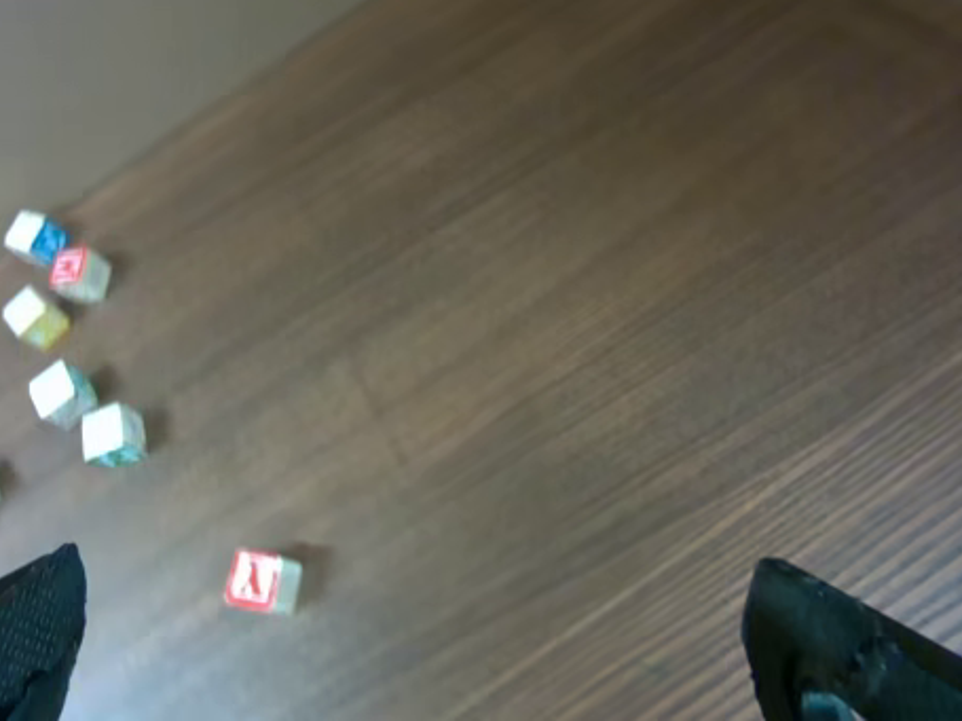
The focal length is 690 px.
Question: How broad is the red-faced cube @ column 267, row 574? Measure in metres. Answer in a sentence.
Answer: To fit around the red-faced cube @ column 267, row 574, the fingers should spread 0.039 metres.

